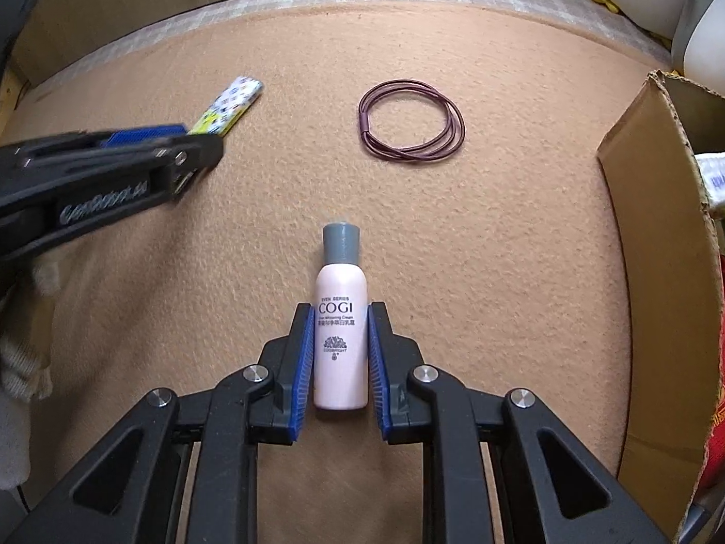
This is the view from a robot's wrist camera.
Operator: width of the grey cap in mm?
Robot: 14
Operator: Quick one: depth of the grey cap in mm?
Robot: 122
